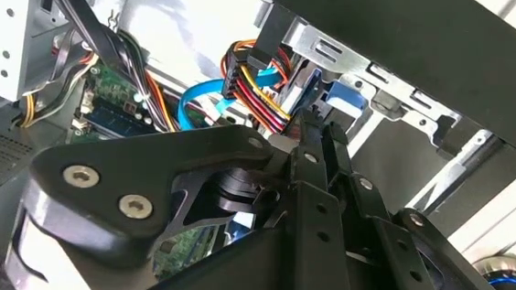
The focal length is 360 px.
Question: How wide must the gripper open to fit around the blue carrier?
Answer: 0.010 m

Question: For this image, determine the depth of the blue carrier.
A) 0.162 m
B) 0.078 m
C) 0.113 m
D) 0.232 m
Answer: A)

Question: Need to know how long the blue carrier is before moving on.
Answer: 0.017 m

